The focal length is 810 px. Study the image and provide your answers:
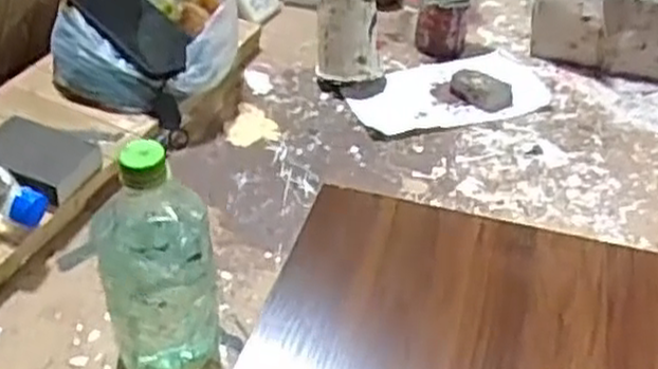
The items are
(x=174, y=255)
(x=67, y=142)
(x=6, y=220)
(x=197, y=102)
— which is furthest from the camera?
(x=197, y=102)

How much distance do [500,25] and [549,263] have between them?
0.60 metres

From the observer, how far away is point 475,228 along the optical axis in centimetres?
73.5

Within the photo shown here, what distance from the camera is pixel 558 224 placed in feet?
2.70

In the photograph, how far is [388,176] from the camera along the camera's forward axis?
878mm

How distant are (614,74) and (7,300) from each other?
77.8 cm

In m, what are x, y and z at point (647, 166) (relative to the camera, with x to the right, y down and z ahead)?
(0.355, -0.020, 0.903)

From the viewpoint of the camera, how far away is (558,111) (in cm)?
100.0

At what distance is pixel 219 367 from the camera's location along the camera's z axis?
0.67 metres

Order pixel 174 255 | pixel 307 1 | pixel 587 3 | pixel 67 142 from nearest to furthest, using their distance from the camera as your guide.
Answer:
pixel 174 255 < pixel 67 142 < pixel 587 3 < pixel 307 1

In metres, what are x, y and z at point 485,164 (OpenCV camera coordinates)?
(0.174, -0.023, 0.906)

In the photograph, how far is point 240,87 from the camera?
3.390 ft

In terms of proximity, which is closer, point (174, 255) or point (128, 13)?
point (174, 255)

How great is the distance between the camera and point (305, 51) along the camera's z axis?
1.07 metres

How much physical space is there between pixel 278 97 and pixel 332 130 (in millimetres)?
108

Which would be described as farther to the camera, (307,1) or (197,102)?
(307,1)

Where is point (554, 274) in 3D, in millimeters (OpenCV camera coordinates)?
(192, 76, 696)

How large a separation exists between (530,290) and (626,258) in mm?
102

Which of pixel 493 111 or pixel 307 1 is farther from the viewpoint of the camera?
pixel 307 1

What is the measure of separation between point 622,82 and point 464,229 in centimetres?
44.2

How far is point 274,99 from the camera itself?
1.00 m

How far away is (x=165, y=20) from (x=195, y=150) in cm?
20.4

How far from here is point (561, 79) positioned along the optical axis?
106.4 centimetres
